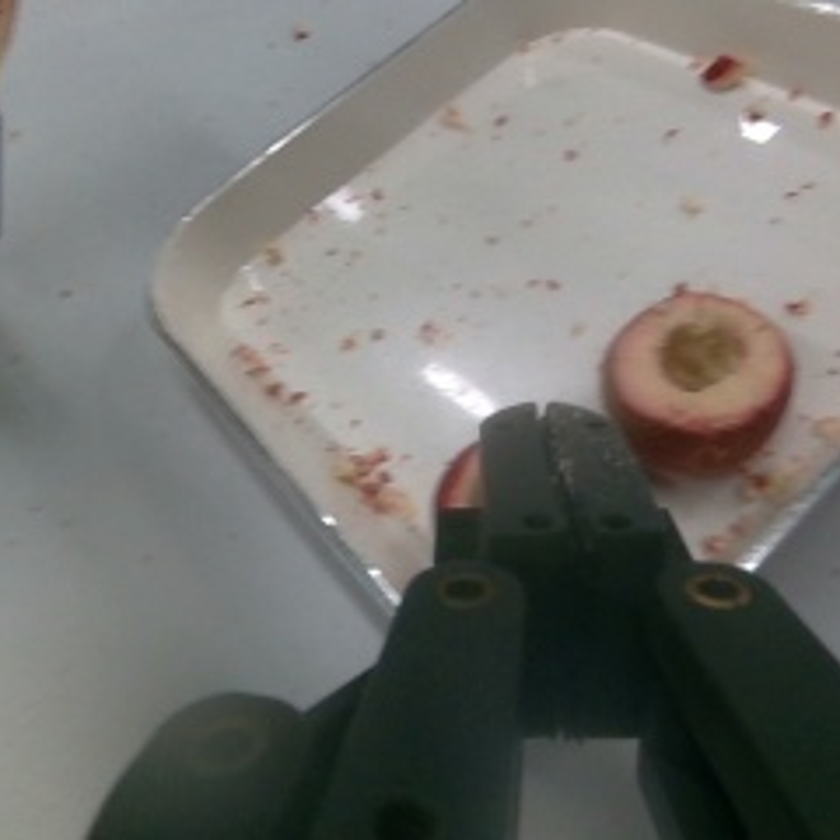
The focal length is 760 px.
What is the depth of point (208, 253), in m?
0.19
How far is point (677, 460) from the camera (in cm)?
12.2
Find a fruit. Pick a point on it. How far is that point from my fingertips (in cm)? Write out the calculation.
Where the fingertips would meet: pixel (535, 463), depth: about 11.2 cm
Fruit: pixel (701, 365), depth: about 12.2 cm
Ahead = object depth - fingertip depth = 12.2 - 11.2 = 1.0 cm
Right of the fingertips: about 2.7 cm
Down from the fingertips: about -1.5 cm
Straight-line distance = sqrt(ahead^2 + right^2 + down^2) = sqrt(1.0^2 + 2.7^2 + (-1.5)^2) = 3.2 cm
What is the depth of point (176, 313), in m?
0.17
